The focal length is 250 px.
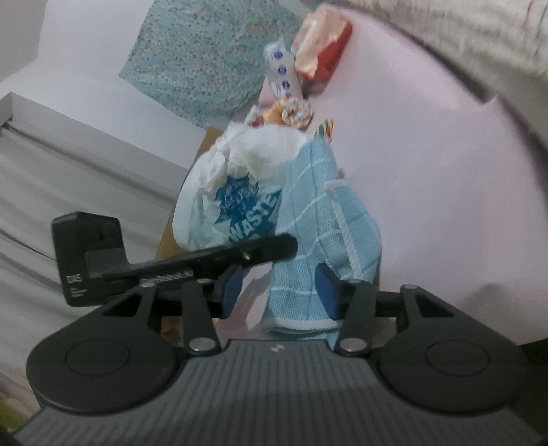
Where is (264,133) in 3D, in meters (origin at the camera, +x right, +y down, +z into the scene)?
(-0.015, -0.090, 0.300)

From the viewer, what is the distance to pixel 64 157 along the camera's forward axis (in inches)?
58.99

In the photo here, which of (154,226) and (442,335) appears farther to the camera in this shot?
(154,226)

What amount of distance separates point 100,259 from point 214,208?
0.152 metres

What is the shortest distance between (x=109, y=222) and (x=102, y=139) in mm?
1950

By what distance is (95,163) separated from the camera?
1653 millimetres

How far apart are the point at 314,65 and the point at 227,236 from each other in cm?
27.2

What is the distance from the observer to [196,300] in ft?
0.253

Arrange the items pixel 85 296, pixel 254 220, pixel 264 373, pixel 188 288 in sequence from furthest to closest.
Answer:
pixel 254 220 → pixel 85 296 → pixel 188 288 → pixel 264 373

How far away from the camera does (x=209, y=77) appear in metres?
1.752

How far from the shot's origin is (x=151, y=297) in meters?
0.074

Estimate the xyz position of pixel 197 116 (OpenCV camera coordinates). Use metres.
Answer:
(-0.679, -0.773, 1.987)

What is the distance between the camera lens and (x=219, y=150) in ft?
1.022

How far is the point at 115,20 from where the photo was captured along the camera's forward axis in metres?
1.300

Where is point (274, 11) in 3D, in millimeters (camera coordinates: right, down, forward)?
(-21, -1360, 1381)

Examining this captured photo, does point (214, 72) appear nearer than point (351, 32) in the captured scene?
No

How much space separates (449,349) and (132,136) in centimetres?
210.8

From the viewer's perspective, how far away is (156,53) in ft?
5.142

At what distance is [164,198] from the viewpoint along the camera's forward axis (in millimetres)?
1878

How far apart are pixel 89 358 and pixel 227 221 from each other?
0.252 m

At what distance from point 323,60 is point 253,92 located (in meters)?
1.704

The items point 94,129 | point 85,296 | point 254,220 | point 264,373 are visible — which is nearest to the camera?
point 264,373

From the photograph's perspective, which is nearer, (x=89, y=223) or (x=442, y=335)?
(x=442, y=335)
